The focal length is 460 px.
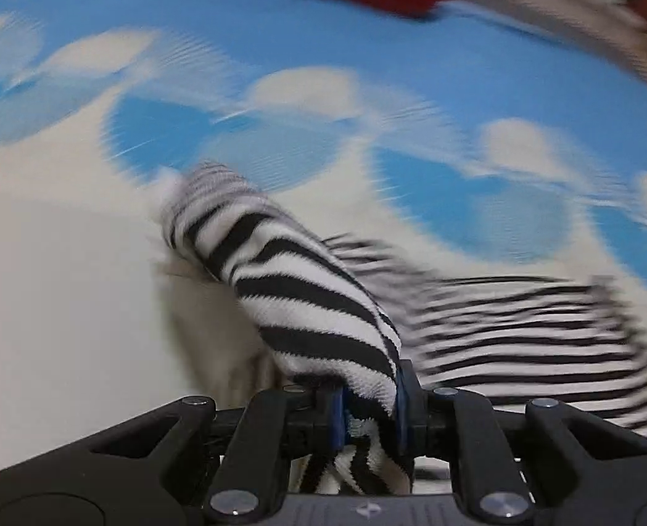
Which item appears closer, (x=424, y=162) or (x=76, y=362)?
(x=76, y=362)

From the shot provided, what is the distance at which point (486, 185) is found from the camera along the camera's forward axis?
1.642ft

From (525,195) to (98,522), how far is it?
21.27 inches

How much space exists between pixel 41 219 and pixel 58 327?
118 millimetres

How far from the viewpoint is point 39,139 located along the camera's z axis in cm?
41.9

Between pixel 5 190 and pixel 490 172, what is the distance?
53.9cm

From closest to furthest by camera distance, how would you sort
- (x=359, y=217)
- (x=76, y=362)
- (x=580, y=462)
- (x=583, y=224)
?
(x=580, y=462) → (x=76, y=362) → (x=359, y=217) → (x=583, y=224)

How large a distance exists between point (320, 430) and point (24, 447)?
263 mm

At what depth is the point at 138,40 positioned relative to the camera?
57.7 centimetres

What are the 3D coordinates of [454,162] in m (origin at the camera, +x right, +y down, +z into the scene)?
(0.154, -0.119, 0.516)

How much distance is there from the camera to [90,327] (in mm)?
309

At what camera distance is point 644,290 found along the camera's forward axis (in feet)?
1.449

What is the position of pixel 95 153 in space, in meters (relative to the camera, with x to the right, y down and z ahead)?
(-0.236, -0.110, 0.420)

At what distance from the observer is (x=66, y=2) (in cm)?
63.4

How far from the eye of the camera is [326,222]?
1.346 ft

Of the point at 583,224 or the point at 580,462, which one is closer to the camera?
the point at 580,462

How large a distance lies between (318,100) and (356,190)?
0.551 ft

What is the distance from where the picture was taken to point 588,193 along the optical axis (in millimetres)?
539

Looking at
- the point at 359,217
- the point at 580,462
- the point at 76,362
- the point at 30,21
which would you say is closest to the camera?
the point at 580,462

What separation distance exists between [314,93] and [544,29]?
31.88 inches

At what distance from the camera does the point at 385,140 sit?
1.691ft

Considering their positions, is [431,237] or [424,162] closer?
[431,237]

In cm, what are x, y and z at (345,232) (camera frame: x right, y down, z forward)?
(1.9, -2.7, 40.5)
